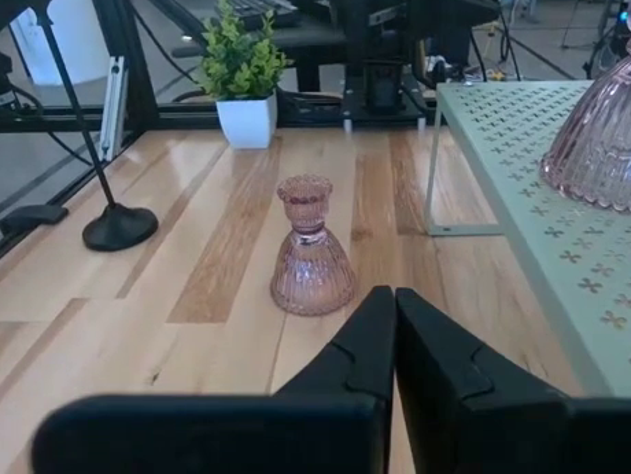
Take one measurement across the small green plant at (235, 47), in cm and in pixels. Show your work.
Actual size ≈ 8.2 cm
Edge pixels: (209, 46), (279, 50)
Size in pixels = sqrt((279 - 209)^2 + (50 - 46)^2) = 70 px
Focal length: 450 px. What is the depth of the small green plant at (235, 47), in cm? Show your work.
Distance from the camera = focal length * actual size / size in pixels = 450 * 8.2 / 70 = 52.7 cm
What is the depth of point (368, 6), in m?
0.429
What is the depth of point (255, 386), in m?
0.279
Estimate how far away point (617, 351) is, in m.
0.123
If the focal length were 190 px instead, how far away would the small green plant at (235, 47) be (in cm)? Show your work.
Distance from the camera = focal length * actual size / size in pixels = 190 * 8.2 / 70 = 22.3 cm
